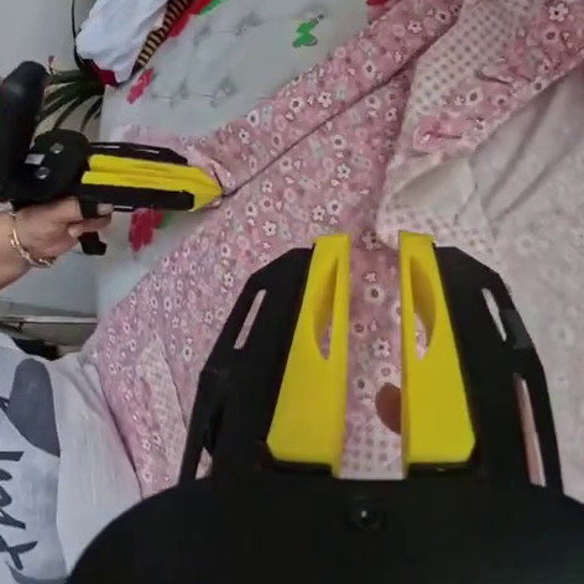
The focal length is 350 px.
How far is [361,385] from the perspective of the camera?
220 mm

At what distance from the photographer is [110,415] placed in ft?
1.192

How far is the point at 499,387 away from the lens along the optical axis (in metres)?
0.065

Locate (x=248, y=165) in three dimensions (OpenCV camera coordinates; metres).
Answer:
(-0.039, -0.106, 0.282)

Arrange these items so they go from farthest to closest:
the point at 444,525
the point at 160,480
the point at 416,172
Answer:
the point at 160,480 > the point at 416,172 > the point at 444,525

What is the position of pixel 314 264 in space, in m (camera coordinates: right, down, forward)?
(0.007, -0.008, 0.104)

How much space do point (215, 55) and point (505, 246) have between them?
0.438 metres

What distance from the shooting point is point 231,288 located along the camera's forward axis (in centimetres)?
29.8

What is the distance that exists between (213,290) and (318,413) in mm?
251

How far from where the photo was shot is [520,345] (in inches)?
2.78

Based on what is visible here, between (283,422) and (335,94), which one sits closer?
(283,422)

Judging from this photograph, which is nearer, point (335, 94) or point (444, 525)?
point (444, 525)

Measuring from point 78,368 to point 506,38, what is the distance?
1.763ft

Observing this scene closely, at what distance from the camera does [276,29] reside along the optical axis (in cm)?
34.2

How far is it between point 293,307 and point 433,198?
149 millimetres

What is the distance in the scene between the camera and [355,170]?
0.240 metres

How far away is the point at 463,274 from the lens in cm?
9.1

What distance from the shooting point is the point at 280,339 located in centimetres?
8.5

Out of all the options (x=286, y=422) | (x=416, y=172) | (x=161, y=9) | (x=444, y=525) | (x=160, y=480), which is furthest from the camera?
(x=161, y=9)

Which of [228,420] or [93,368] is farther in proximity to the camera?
[93,368]

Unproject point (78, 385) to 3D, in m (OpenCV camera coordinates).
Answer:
(-0.253, 0.114, 0.370)

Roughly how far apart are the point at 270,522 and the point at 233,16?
562mm

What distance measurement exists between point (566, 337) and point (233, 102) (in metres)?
0.385
